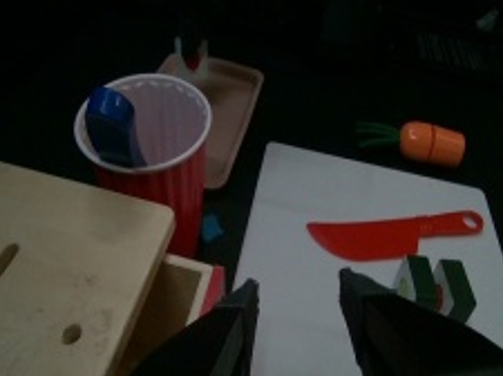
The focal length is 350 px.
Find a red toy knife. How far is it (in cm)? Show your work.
Location: (390, 233)
Edges: (395, 218), (398, 258)
Size in the image = √((398 − 395)² + (258 − 218)²) = 40 px
Real size ≈ 3.9 cm
Depth = focal length × real size / size in the image = 350 × 3.9 / 40 = 34.1 cm
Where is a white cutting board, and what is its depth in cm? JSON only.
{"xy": [302, 204], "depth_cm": 37.1}
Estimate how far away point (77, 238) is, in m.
0.187
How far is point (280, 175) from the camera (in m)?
0.393
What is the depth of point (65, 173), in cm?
37.0
